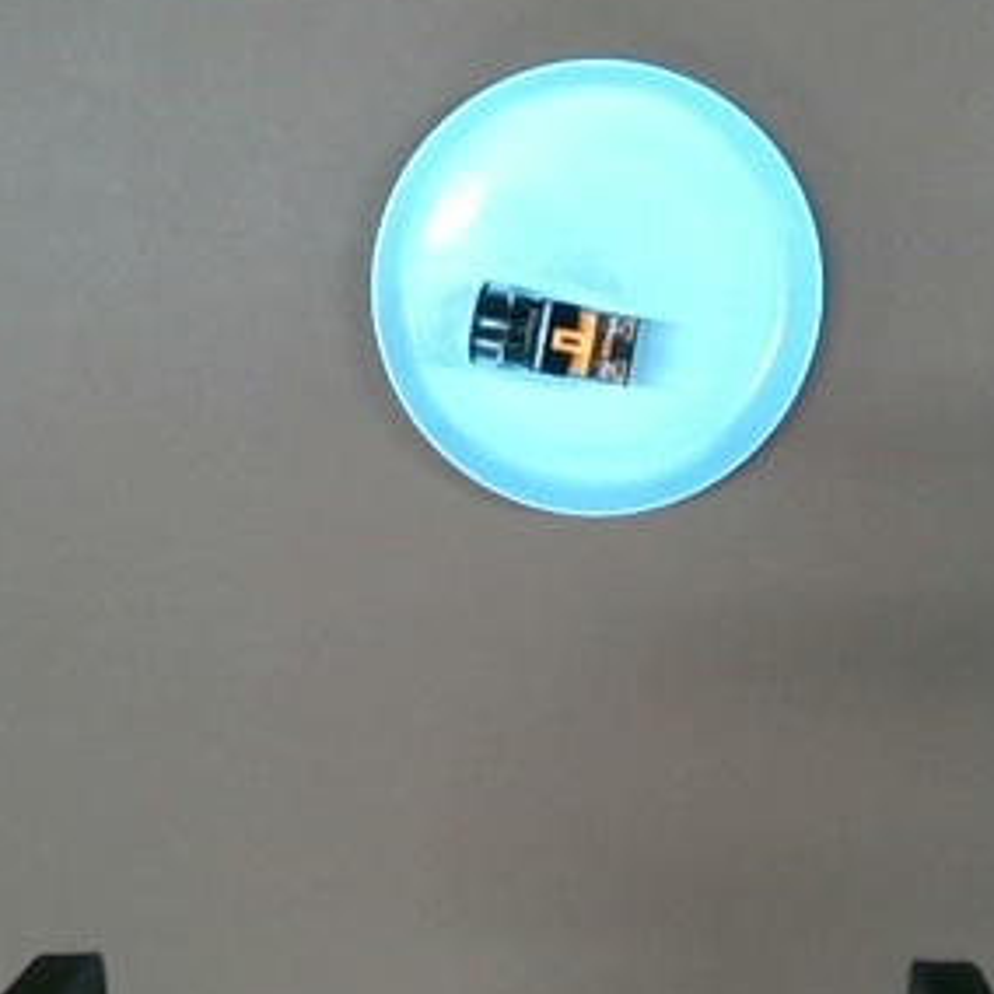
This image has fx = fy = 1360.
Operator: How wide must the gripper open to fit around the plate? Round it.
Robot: Roughly 19 centimeters
